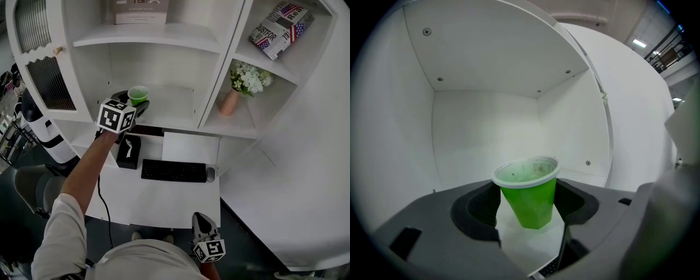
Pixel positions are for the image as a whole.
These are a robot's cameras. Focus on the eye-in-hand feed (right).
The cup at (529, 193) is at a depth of 5.8 cm.
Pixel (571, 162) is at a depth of 25.3 cm.
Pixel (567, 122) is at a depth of 24.9 cm.
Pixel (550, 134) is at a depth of 31.7 cm.
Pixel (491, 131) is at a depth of 24.5 cm.
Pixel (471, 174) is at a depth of 20.5 cm.
